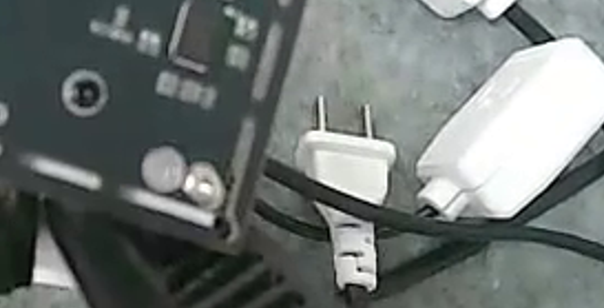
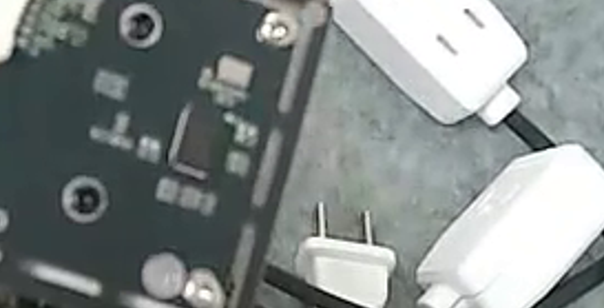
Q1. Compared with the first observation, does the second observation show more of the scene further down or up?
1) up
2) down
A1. 1

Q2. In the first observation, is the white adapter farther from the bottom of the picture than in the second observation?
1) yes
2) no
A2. 1

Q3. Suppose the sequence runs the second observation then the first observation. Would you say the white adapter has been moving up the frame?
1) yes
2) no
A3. 1

